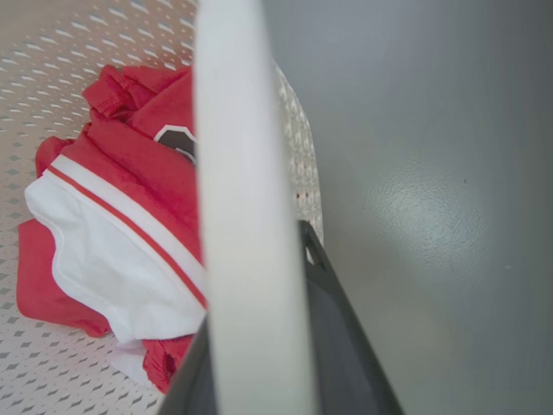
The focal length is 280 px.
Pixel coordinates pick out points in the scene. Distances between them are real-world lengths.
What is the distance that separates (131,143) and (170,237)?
5.4 cm

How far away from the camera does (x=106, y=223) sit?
13.1cm

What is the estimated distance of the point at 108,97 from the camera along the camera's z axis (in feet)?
0.494

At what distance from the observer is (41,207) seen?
14.8 centimetres

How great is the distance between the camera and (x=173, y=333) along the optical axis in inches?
5.25

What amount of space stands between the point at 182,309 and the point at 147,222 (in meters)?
0.043

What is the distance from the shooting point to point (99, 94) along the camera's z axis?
0.151 metres

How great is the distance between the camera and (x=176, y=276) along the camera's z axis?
123 millimetres

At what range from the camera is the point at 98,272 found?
0.458ft

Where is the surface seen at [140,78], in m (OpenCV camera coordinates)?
(-0.076, -0.073, 0.155)

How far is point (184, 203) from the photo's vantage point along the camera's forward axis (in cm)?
13.5

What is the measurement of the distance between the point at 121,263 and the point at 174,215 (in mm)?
34

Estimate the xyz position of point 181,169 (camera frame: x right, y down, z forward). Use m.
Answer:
(-0.047, -0.019, 0.137)

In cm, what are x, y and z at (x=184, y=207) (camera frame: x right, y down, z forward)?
(-4.5, 0.0, 13.5)

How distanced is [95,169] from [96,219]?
2.5 centimetres

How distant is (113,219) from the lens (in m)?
0.127

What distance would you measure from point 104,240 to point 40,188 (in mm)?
57
